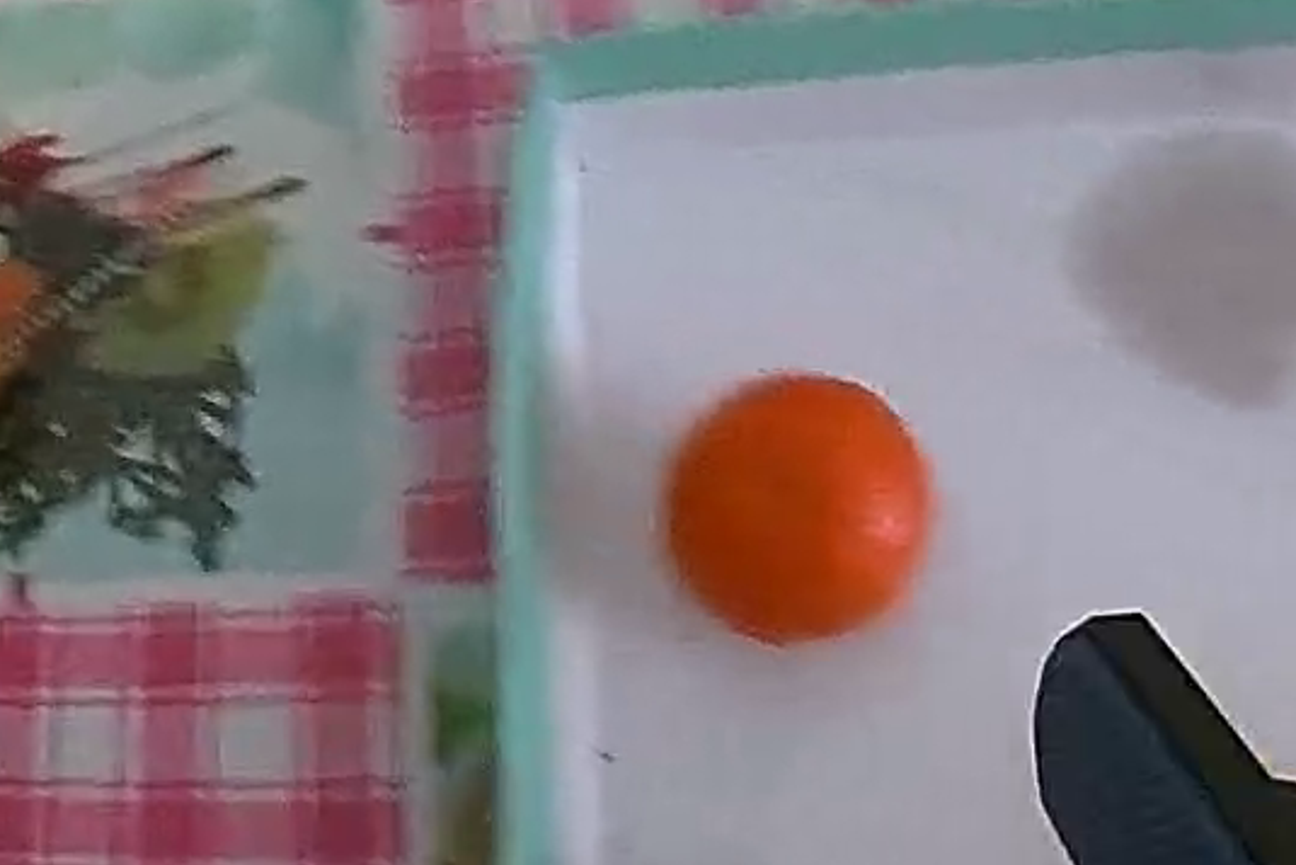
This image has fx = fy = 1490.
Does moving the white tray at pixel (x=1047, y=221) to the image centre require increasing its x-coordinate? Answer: No.
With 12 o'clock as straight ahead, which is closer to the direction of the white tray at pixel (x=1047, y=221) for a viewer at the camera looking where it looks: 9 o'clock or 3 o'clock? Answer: 3 o'clock.
